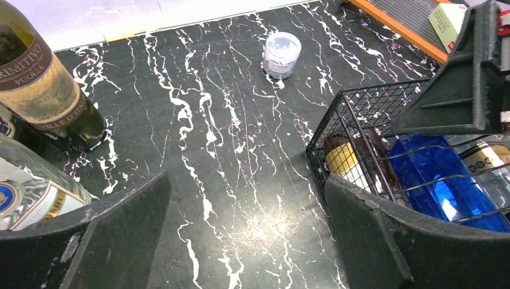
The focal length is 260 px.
If the picture were reflected across its vertical centre line, is the dark bottle near [41, 93] then to the right or left of the blue bottle near [450, 200]?
(1) right (2) left
1
Going to the dark bottle near [41, 93] and then back again, does the gripper move leftward first, in the camera's view?
(1) yes (2) no
1
Using the usual image convention with the origin at the top-left corner, which has a greater row index: the dark bottle near [41, 93] or the blue bottle near [450, 200]?
(1) the blue bottle (2) the dark bottle
1
Picture a shutter sliding up over the image from the bottom. Which gets covered first: the dark bottle near [41, 93] or the blue bottle near [450, 200]?
(1) the dark bottle (2) the blue bottle
2
